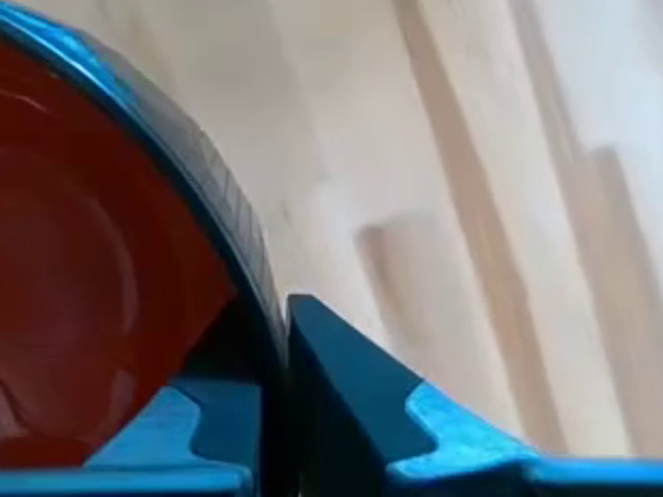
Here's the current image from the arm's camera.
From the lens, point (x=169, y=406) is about 6.9 cm away.
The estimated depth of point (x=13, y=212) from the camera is 13.4 cm.
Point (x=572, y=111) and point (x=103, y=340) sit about 23.6 cm from each other.
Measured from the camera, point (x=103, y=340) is 14.1 cm away.
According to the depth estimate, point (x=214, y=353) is 8.3 cm from the camera.
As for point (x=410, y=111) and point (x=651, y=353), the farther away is point (x=651, y=353).
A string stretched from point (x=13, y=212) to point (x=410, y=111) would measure 19.2 cm.
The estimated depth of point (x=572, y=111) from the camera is 30.9 cm.
